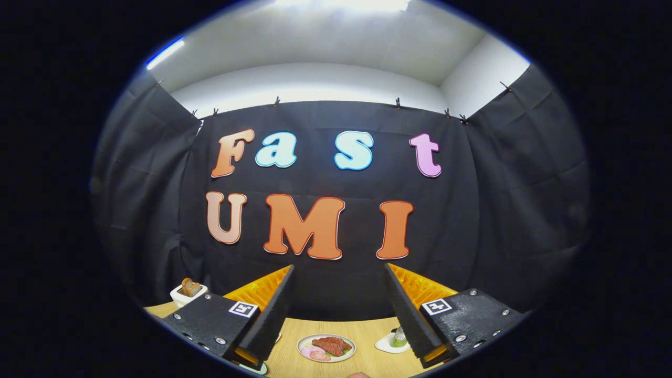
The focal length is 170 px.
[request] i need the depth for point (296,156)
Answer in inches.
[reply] Around 30.7 in.
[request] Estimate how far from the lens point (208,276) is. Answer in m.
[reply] The depth is 0.689 m.
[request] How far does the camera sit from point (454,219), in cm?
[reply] It's 73.0 cm away.
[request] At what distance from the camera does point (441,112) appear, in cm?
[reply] Close to 153.3 cm.
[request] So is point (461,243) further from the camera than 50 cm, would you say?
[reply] Yes.
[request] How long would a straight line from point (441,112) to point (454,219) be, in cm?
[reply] Just about 162.0 cm.
